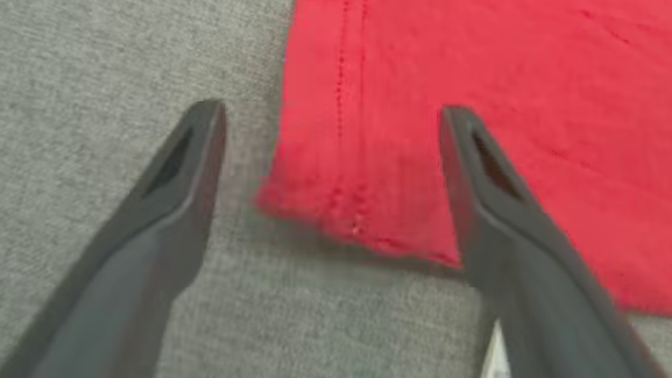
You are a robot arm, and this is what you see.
<question>Where along the depth axis is the spot at (386,269), counting from the camera? In inches, please.</question>
<answer>4.9</answer>
<question>Work out how far the spot at (425,49) is from the camera's viewpoint. In inches, please.</question>
<answer>5.4</answer>
<question>Say the depth of the spot at (549,38). In inches, please.</question>
<answer>5.8</answer>
<question>How far is the spot at (620,5) from where the picture was taken? In inches, please.</question>
<answer>6.2</answer>
<question>How far from the spot at (475,61) is the spot at (549,38)? In inches, please.</question>
<answer>0.9</answer>
<question>In three-dimensional space, how far apart are the spot at (660,95) and the spot at (620,5)? In inches, please.</question>
<answer>1.1</answer>
